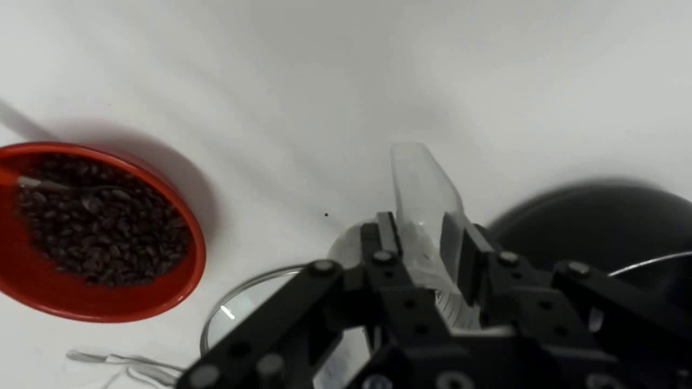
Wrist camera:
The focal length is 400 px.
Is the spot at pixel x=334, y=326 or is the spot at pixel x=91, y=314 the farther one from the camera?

the spot at pixel x=91, y=314

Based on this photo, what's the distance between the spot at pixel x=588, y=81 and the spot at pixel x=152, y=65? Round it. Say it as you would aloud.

thirty-two centimetres

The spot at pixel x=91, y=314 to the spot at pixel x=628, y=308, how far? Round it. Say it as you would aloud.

thirty-five centimetres

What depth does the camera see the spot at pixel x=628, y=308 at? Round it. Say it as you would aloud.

ten centimetres

